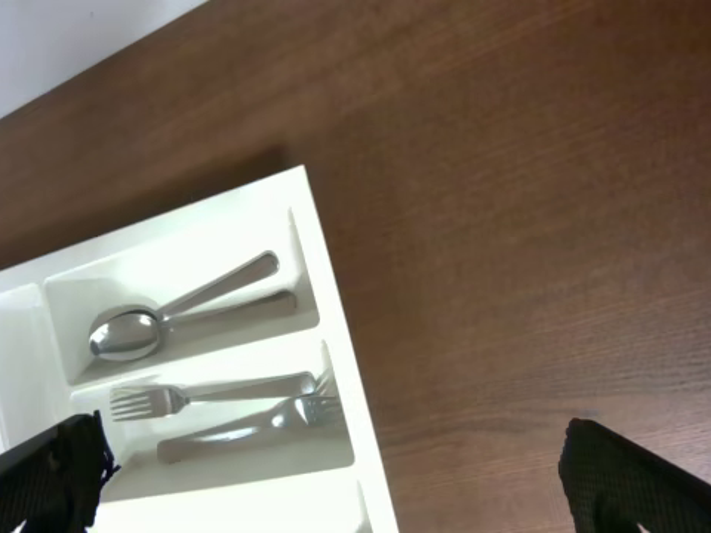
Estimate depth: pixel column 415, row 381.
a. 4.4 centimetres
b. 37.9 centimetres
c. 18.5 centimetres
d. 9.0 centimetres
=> b
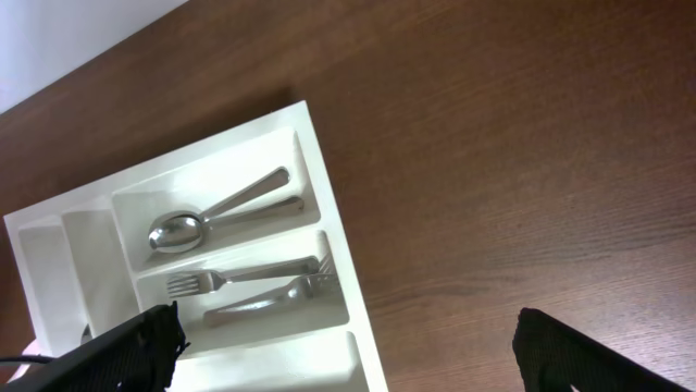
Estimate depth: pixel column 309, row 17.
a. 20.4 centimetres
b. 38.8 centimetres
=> b
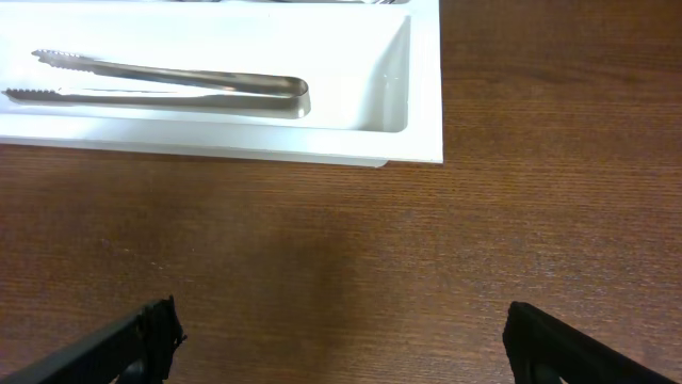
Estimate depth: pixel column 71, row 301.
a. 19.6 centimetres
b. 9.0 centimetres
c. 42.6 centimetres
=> a
